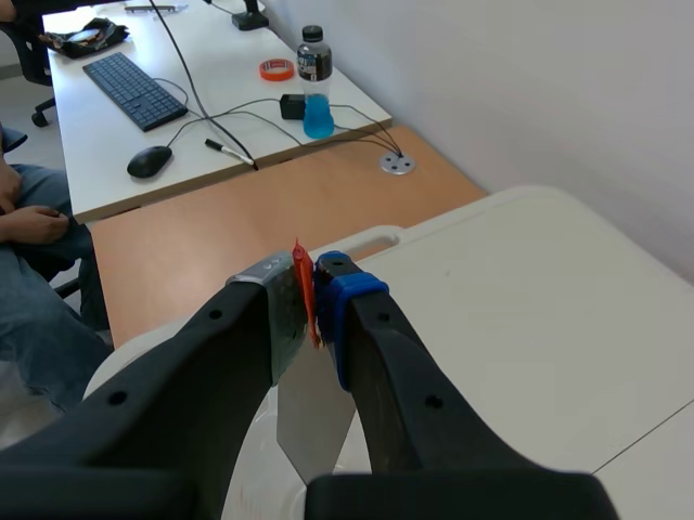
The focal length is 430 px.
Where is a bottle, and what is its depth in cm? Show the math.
Pixel: (315, 54)
Opposite edges: (312, 25), (320, 137)
Size in the image = √((320 − 312)² + (137 − 25)²) = 112 px
True size ≈ 22.2 cm
Depth = focal length × true size ÷ size in the image = 430 × 22.2 ÷ 112 = 85.2 cm
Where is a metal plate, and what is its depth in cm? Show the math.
Pixel: (396, 165)
Opposite edges: (379, 162), (415, 166)
Size in the image = √((415 − 379)² + (166 − 162)²) = 36 px
True size ≈ 7.4 cm
Depth = focal length × true size ÷ size in the image = 430 × 7.4 ÷ 36 = 88.4 cm
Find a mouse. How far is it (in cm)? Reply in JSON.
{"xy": [145, 165], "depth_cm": 82.6}
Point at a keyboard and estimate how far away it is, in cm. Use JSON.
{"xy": [136, 92], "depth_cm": 101.8}
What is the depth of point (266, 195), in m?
0.815
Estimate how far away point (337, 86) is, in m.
1.066
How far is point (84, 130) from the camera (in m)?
0.940
